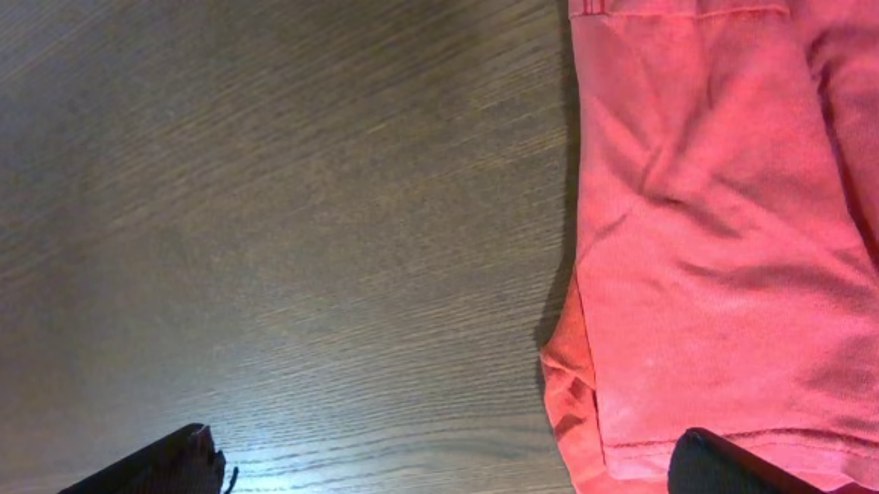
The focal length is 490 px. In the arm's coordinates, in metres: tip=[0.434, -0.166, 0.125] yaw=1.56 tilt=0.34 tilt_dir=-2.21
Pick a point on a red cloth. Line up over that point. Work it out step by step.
Red cloth: at (746, 326)
Spot straight below the gripper: (526, 284)
Gap right in the image ≈ 0.087 m
Gap up in the image ≈ -0.009 m
Image right, in the arm's axes = (cos(yaw), sin(yaw)) = (cos(1.56), sin(1.56)) = (0.011, 1.000)
Image up, in the arm's axes = (-sin(yaw), cos(yaw)) = (-1.000, 0.011)
Move = gap right × image right + gap up × image up = 0.087 × (0.011, 1.000) + (-0.009) × (-1.000, 0.011) = (0.010, 0.087) m
Target = tip + move = (0.434, -0.166) + (0.010, 0.087) = (0.444, -0.079) m
Distance to move = √(0.010² + 0.087²) = 0.088 m
Lined up to begin with (within 0.02 m)? 0.088 ≥ 0.02, so no
